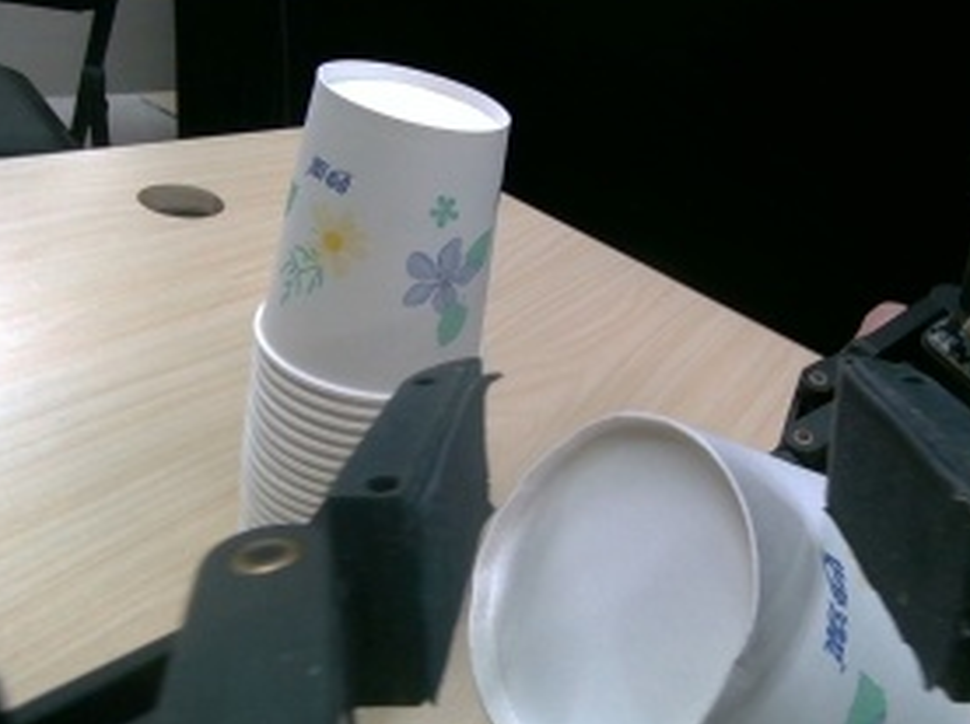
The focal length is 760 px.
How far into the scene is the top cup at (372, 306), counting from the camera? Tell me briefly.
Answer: From the viewpoint of this photo, the top cup at (372, 306) is 8.2 inches away.
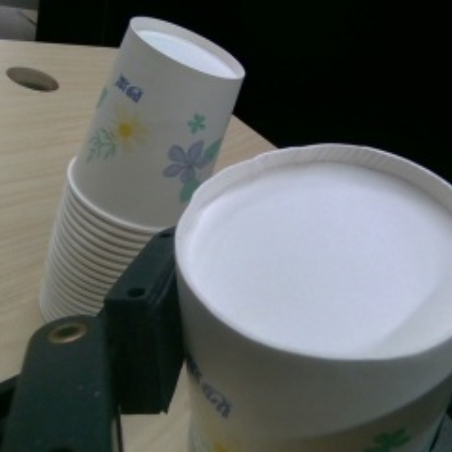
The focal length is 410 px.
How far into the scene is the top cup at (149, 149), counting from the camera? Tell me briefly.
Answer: From the viewpoint of this photo, the top cup at (149, 149) is 7.0 inches away.
